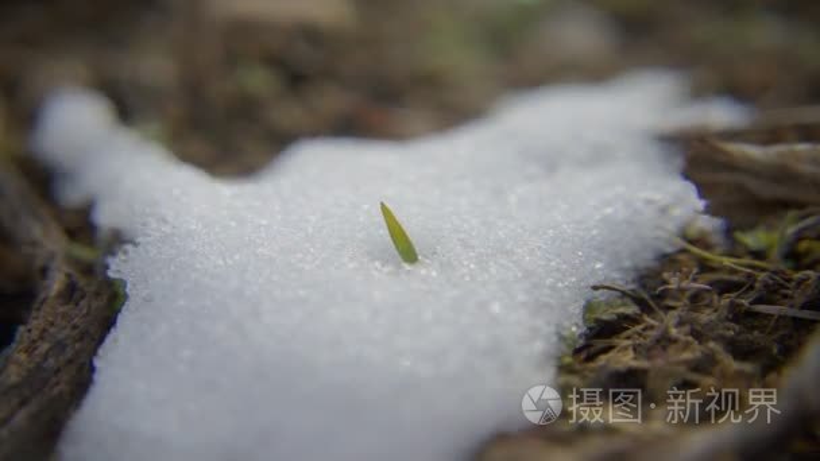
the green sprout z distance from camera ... 17 cm
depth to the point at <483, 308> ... 16 cm
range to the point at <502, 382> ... 15 cm
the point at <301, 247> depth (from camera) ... 17 cm
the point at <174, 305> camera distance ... 16 cm
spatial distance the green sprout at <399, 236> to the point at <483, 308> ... 2 cm
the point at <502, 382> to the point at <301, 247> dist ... 5 cm
